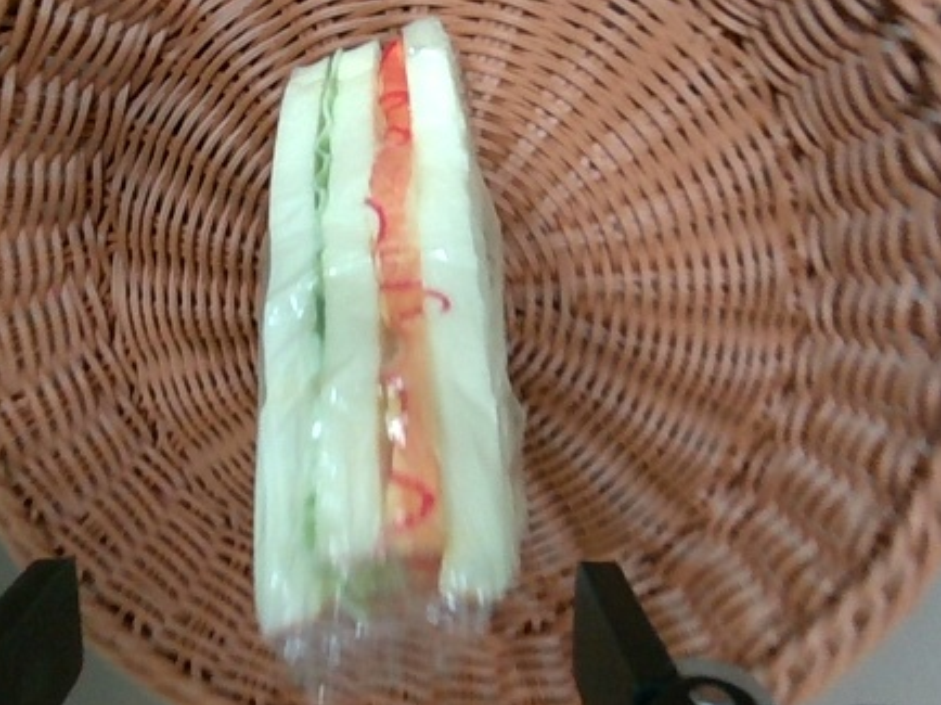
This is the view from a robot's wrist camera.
Question: Please estimate the fingertips' distance from the reddish-brown wicker basket @ (753, 135).
Answer: approx. 6.6 inches

